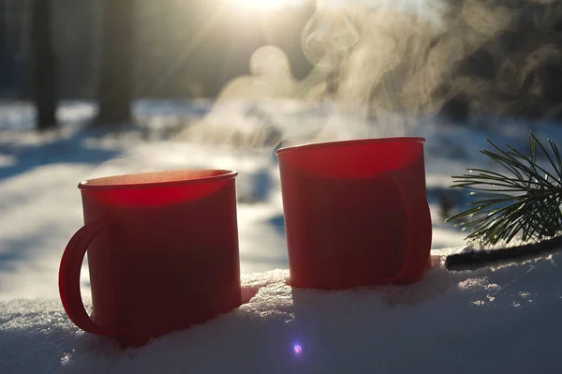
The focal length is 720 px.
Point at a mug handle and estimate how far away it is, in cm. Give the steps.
Location: (74, 279)
Edges: (77, 231), (83, 330)
Apparent span = √((83 - 77)² + (330 - 231)²) = 99 px
Actual span ≈ 5.0 cm
Depth = focal length · actual span / apparent span = 720 · 5.0 / 99 = 36.4 cm
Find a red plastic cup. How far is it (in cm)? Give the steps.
Location: (155, 254)
Edges: (72, 320), (235, 175)
Apparent span = √((235 - 72)² + (320 - 175)²) = 218 px
Actual span ≈ 11.5 cm
Depth = focal length · actual span / apparent span = 720 · 11.5 / 218 = 38.0 cm
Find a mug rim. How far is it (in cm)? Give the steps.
Location: (156, 184)
Edges: (78, 186), (237, 172)
Apparent span = √((237 - 78)² + (186 - 172)²) = 160 px
Actual span ≈ 8.7 cm
Depth = focal length · actual span / apparent span = 720 · 8.7 / 160 = 39.1 cm
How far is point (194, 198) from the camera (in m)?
0.384
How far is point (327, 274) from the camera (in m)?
0.419
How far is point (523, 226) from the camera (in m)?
0.435
